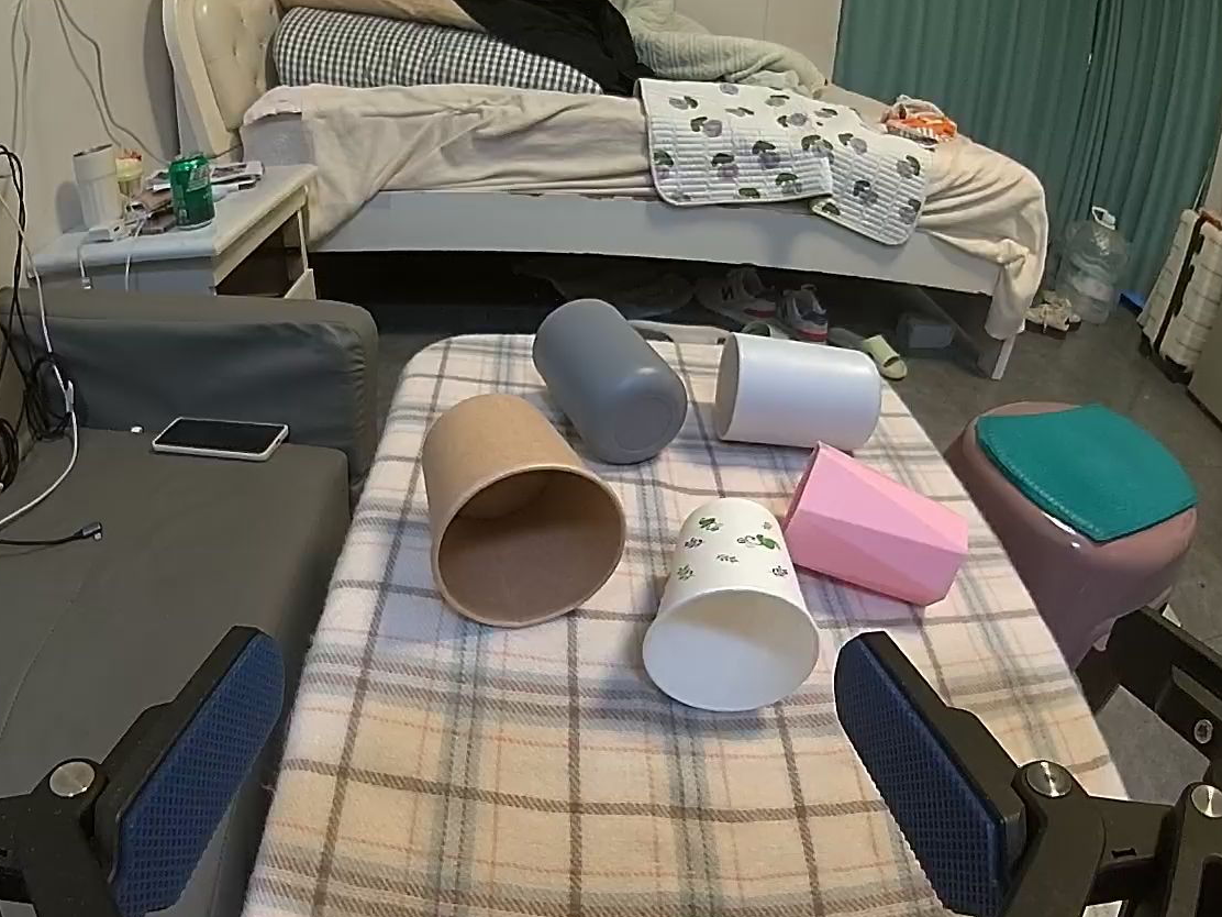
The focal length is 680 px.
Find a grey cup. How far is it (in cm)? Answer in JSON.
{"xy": [608, 383], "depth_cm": 39.3}
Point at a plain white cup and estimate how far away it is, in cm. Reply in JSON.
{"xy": [795, 391], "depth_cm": 41.0}
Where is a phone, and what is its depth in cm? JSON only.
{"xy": [218, 440], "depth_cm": 73.8}
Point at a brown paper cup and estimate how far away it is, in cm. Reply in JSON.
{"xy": [521, 526], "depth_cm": 36.6}
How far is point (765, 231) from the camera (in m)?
1.411
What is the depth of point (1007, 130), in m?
2.579
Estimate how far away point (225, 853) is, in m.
0.347
